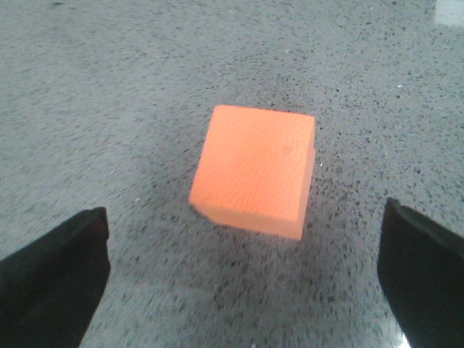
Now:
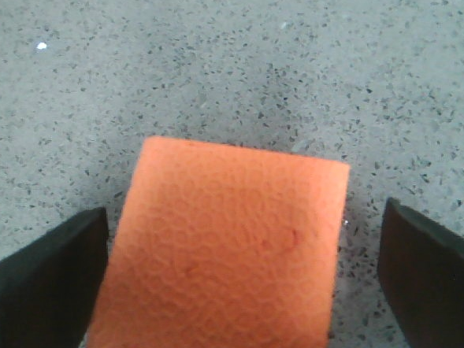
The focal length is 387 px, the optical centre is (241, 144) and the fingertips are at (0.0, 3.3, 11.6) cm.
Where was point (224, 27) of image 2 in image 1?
[251, 51]
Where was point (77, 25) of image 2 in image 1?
[158, 49]
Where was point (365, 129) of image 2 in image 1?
[334, 112]
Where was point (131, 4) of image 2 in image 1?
[192, 36]
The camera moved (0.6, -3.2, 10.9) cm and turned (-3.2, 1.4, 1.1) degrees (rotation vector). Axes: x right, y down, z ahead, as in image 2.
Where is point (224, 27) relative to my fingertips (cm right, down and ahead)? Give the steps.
Same point in image 1: (251, 51)
Lens distortion: small, but the shift is too small to rely on once the turn is undone
Depth by eye ≈ 18.4 cm
Right of the camera = (x - centre x) × depth / focal length = (224 - 241) × 18.4 / 387 = -0.8 cm
Down from the camera = (y - centre y) × depth / focal length = (27 - 144) × 18.4 / 387 = -5.6 cm
Offset = (right, down, depth) - fingertips = (-0.8, -5.6, 18.4) - (0.0, 3.3, 11.6) = (-0.8, -8.9, 6.8) cm
If I closed now, would that point be between the fingertips? no
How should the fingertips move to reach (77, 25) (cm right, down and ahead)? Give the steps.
Same point in image 1: (158, 49)
Lens distortion: small
Corrected for the turn = (158, 49) rotated by (3.2, -1.4, -1.1) degrees = (145, 27)
Parallax in x = 145 - 77 = 68 px
Pixels from centre = 145 - 241 = -96 px
Depth = (focal length × move right - pixels from centre × move ahead) / parallax = (387 × 0.6 - (-96) × 10.9) / 68 = (232.2 - (-1046.4)) / 68 = 1278.6 / 68 = 18.8 cm
Right of the camera = (x - centre x) × depth / focal length = (77 - 241) × 18.8 / 387 = -8.0 cm
Down from the camera = (y - centre y) × depth / focal length = (25 - 144) × 18.8 / 387 = -5.8 cm
Offset = (right, down, depth) - fingertips = (-8.0, -5.8, 18.8) - (0.0, 3.3, 11.6) = (-8.0, -9.1, 7.2) cm
If I closed now, would that point be between the fingertips? no
